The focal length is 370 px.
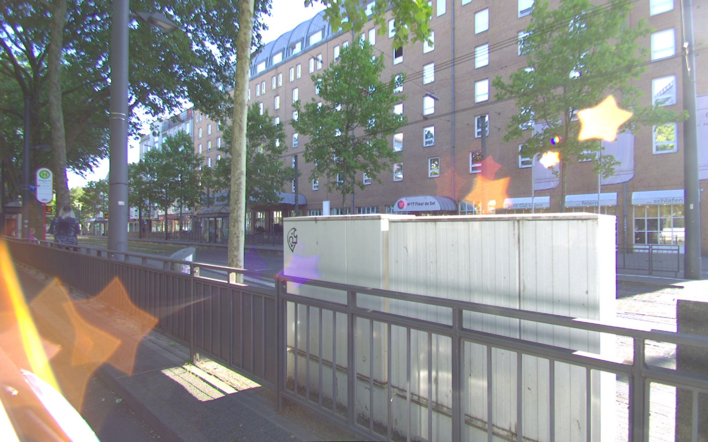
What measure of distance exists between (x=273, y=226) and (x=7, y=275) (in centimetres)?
3855

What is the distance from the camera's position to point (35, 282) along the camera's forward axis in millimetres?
9224

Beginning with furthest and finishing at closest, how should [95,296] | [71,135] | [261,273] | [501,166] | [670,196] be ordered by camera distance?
[501,166] > [670,196] > [71,135] > [261,273] > [95,296]

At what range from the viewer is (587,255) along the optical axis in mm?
15425

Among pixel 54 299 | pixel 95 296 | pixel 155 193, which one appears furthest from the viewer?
pixel 155 193

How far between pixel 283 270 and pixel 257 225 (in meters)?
38.8

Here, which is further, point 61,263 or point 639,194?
point 639,194

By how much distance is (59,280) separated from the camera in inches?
318

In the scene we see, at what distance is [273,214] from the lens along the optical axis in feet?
161

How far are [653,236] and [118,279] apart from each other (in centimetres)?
3355

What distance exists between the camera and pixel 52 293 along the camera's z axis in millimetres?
7770

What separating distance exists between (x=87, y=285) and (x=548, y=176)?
2275 cm

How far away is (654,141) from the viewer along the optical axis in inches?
877

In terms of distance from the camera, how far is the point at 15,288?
856 centimetres

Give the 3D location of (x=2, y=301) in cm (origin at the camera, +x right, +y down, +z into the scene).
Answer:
(-705, 162, 748)

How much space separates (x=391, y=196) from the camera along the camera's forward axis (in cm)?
3547

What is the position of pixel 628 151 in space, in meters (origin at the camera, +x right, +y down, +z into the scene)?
(14.58, -3.46, 19.15)

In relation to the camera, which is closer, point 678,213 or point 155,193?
point 678,213

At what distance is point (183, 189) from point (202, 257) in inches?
787

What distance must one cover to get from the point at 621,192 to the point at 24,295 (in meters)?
28.6

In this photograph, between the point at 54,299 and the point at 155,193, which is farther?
the point at 155,193

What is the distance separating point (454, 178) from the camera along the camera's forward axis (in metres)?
30.8

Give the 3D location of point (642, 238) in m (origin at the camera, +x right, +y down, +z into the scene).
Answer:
(21.83, 1.33, 27.31)
